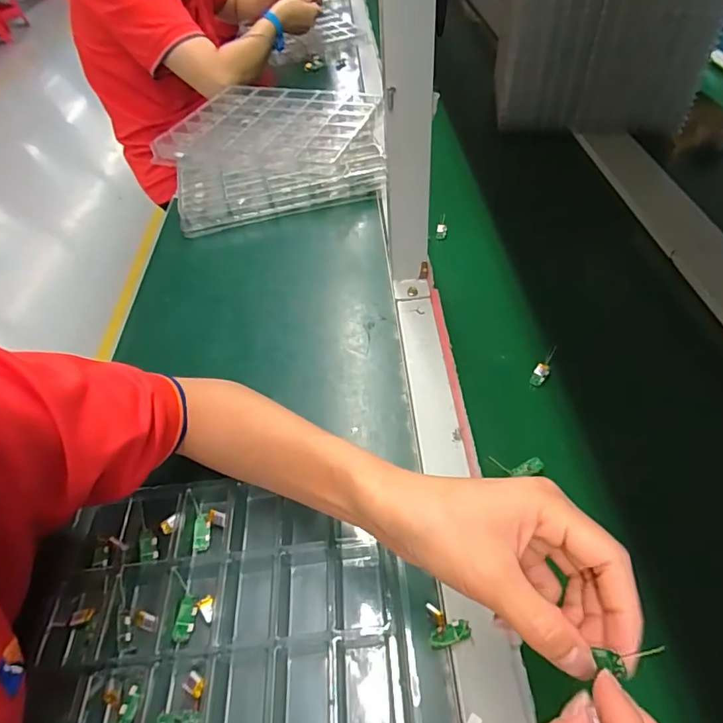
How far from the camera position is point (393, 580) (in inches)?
13.45

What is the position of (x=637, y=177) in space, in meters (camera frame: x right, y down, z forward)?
(0.419, -0.280, 0.681)

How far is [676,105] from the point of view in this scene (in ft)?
2.207

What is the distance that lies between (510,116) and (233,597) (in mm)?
804

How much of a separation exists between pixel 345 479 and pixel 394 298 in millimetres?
299

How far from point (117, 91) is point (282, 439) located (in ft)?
3.224

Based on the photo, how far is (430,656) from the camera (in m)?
0.316

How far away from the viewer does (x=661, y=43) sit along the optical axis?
598 millimetres

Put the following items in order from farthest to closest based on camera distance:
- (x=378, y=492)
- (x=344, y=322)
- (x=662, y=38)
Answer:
1. (x=662, y=38)
2. (x=344, y=322)
3. (x=378, y=492)

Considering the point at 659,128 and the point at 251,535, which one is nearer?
the point at 251,535

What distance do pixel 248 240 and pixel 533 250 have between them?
0.439 metres

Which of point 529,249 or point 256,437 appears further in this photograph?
point 529,249

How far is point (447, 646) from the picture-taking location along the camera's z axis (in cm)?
31.6

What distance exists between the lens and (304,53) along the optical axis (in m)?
1.012

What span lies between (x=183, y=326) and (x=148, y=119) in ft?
2.165

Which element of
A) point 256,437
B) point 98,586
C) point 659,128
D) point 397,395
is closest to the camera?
point 256,437

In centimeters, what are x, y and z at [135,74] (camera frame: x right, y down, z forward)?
(-43.0, -55.0, 92.1)

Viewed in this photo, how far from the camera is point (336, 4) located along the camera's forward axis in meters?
1.274

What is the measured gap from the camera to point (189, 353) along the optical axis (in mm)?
538

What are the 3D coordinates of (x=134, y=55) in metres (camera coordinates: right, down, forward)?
(-0.415, -0.564, 0.883)

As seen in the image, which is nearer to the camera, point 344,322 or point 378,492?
point 378,492

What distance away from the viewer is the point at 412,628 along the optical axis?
0.326m

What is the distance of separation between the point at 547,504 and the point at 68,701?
12.52 inches
